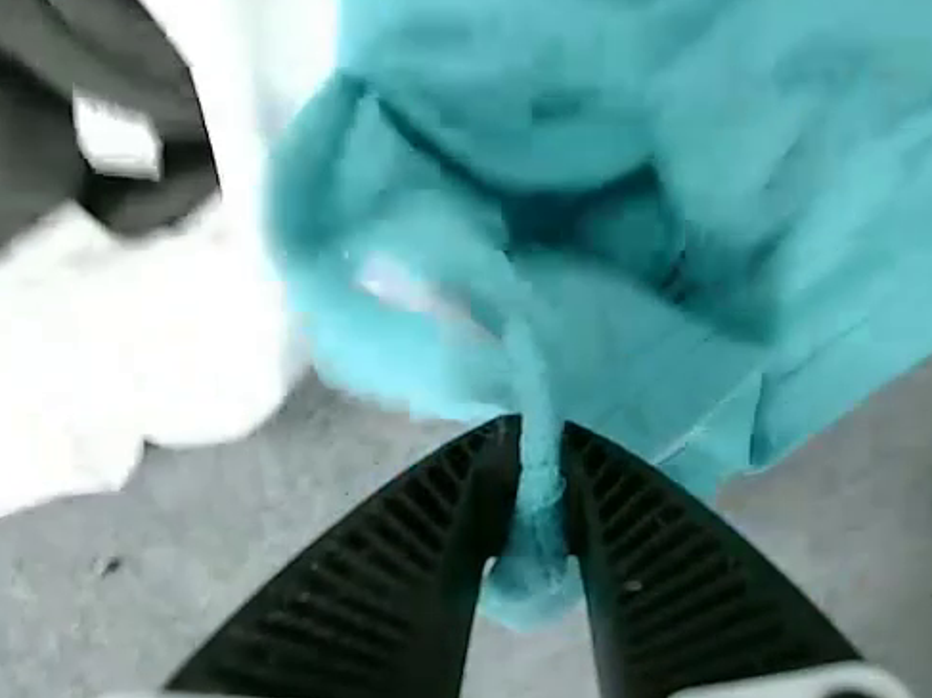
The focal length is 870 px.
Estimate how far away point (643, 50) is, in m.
0.18
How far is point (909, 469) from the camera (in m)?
0.24
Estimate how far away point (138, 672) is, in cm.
27.6
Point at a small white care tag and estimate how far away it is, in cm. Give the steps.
Pixel: (119, 140)
Opposite edges: (75, 127), (159, 155)
Span in pixels = sqrt((159 - 75)^2 + (155 - 127)^2) = 89 px
Real span ≈ 2.0 cm
Distance from the camera = focal length * real span / span in pixels = 870 * 2.0 / 89 = 19.6 cm
